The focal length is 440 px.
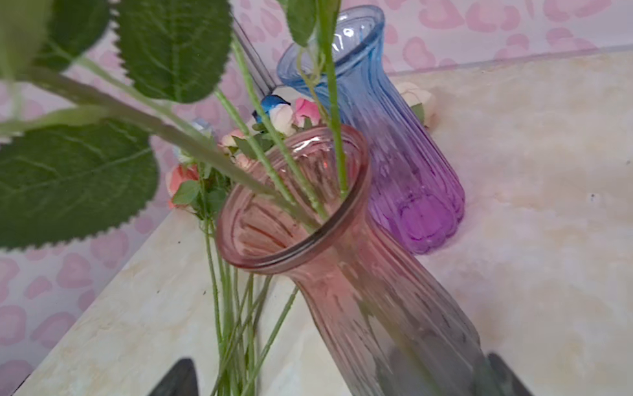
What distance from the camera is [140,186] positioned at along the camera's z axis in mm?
125

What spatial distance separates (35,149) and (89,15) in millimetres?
32

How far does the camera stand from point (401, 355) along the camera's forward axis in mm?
288

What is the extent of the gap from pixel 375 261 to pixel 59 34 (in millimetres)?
201

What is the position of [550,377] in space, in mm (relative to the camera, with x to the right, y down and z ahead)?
(168, 117, 325)

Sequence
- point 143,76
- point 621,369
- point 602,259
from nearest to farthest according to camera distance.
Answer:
point 143,76 → point 621,369 → point 602,259

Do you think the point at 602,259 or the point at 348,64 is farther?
the point at 602,259

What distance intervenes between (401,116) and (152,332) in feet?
1.381

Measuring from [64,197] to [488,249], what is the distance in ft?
1.255

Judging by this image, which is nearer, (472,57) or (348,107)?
(348,107)

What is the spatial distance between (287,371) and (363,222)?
0.258 metres

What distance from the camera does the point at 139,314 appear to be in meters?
0.638

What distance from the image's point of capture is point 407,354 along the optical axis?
29.0cm

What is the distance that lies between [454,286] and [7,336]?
0.696 m

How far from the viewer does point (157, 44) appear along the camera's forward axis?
11.2 centimetres

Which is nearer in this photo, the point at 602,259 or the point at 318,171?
the point at 318,171

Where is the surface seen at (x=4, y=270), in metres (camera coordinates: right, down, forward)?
(-0.483, 0.099, 0.714)

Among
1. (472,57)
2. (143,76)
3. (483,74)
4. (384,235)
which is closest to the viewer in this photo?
(143,76)

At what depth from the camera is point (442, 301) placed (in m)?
0.313

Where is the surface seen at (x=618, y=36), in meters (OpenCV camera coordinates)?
(0.377, -0.188, 0.505)

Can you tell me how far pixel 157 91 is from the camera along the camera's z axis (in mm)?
121

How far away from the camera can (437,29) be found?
639mm

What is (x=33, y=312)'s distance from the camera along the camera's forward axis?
2.455ft
